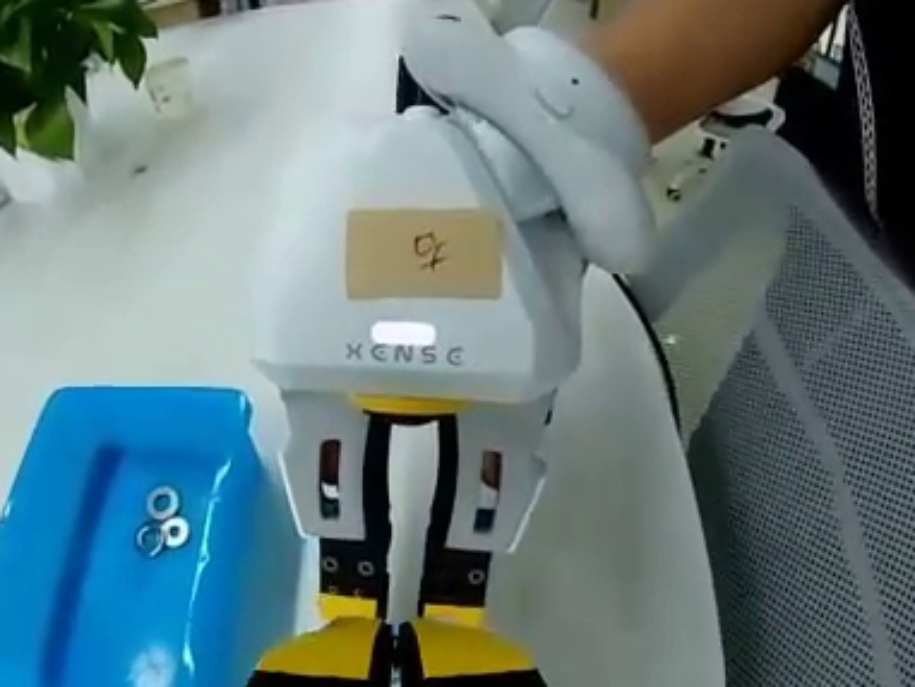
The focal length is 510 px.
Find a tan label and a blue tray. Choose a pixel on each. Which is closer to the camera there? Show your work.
Tan label: pixel (399, 251), depth ~ 8.4 cm
Blue tray: pixel (123, 647), depth ~ 19.9 cm
Depths: 8.4 < 19.9
Answer: tan label
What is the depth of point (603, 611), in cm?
21.2
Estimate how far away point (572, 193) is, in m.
0.08
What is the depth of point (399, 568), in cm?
23.1
